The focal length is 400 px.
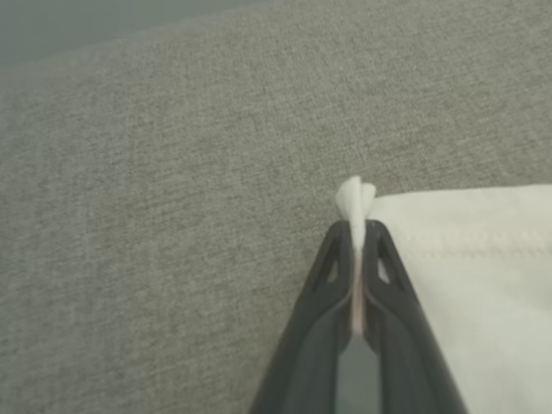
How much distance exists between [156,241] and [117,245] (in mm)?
10

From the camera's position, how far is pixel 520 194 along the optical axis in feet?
0.297

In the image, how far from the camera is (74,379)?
95 millimetres

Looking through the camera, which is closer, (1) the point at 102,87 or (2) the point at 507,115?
(2) the point at 507,115

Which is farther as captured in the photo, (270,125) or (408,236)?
(270,125)

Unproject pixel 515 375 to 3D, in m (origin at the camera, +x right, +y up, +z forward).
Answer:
(0.050, -0.036, 0.075)

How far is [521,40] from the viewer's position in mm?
111

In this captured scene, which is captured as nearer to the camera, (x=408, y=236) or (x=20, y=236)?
(x=408, y=236)

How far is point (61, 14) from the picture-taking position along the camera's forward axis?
0.413m

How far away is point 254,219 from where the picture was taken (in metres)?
0.103

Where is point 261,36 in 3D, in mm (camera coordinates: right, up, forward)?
(-4, 56, 133)

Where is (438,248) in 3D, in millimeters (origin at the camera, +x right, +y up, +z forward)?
(39, -10, 90)

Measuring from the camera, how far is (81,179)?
0.118 m

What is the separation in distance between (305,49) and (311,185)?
1.95 inches

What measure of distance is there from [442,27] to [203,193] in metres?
0.090

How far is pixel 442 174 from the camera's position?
3.85 inches

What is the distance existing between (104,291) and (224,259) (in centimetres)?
3.0

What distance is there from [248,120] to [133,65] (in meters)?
0.050

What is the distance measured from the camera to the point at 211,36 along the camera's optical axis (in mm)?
139

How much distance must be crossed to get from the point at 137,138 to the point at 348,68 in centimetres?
6.5

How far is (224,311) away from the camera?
9.5 centimetres
